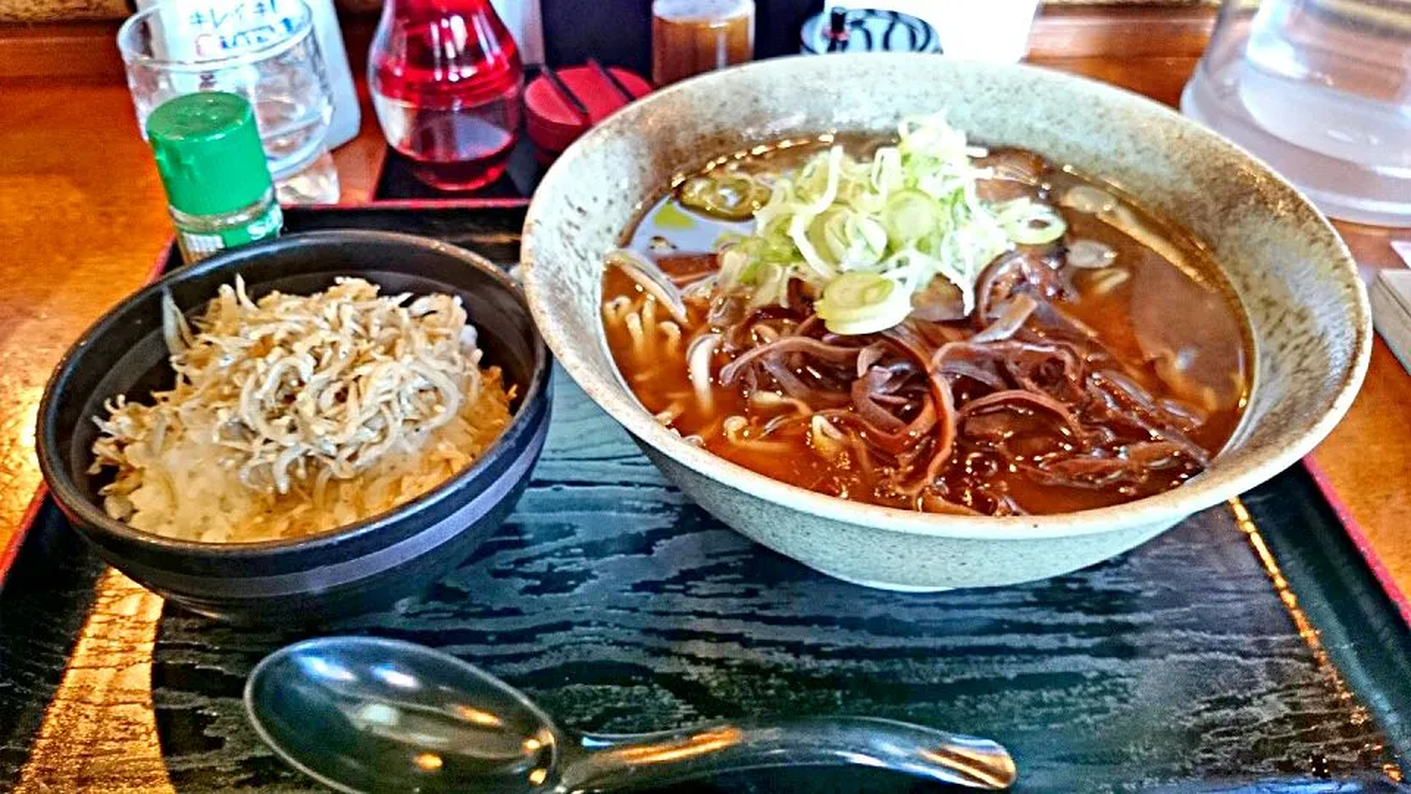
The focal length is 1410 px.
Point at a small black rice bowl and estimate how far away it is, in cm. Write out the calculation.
Pixel: (346, 549)
Endpoints: (46, 478), (548, 390)
Apparent size = √((548 - 46)² + (478 - 390)²) = 510 px
Actual size ≈ 12.6 cm
Distance = focal length · actual size / apparent size = 1410 · 12.6 / 510 = 34.8 cm
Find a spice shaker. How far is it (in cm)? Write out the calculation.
Pixel: (213, 172)
Endpoints: (190, 94), (235, 246)
Apparent size = √((235 - 190)² + (246 - 94)²) = 159 px
Actual size ≈ 4.6 cm
Distance = focal length · actual size / apparent size = 1410 · 4.6 / 159 = 40.8 cm
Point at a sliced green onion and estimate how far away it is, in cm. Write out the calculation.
Pixel: (863, 303)
Endpoints: (814, 306), (910, 300)
Apparent size = √((910 - 814)² + (306 - 300)²) = 96 px
Actual size ≈ 2.6 cm
Distance = focal length · actual size / apparent size = 1410 · 2.6 / 96 = 38.2 cm
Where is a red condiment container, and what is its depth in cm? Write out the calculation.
Pixel: (576, 103)
Endpoints: (526, 128), (635, 74)
Apparent size = √((635 - 526)² + (128 - 74)²) = 122 px
Actual size ≈ 4.4 cm
Distance = focal length · actual size / apparent size = 1410 · 4.4 / 122 = 50.9 cm
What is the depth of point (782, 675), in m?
0.350
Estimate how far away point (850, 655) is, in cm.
35.4
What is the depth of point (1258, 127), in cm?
53.5
